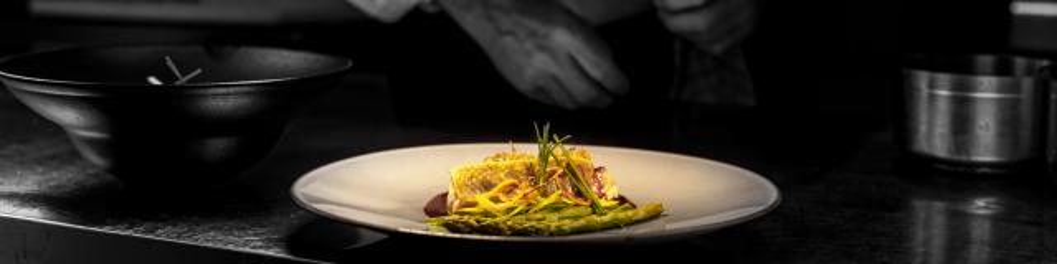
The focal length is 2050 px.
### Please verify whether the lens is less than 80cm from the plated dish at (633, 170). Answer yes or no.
no

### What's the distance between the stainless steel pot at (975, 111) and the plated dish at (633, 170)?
251mm

